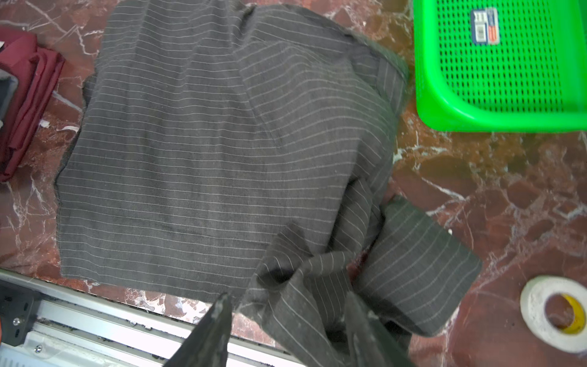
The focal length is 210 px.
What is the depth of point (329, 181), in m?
0.239
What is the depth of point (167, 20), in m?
0.363
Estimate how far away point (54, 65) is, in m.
0.382
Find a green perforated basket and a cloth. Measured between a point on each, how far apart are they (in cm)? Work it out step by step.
Green perforated basket: at (510, 86), depth ≈ 28.8 cm
Cloth: at (221, 184), depth ≈ 30.6 cm
Offset in the image plane ≈ 43.0 cm
Depth offset = 30.6 − 28.8 = 1.8 cm
Total distance = √(offset in the image plane² + depth offset²) = √(43.0² + 1.8²) = 43.0 cm
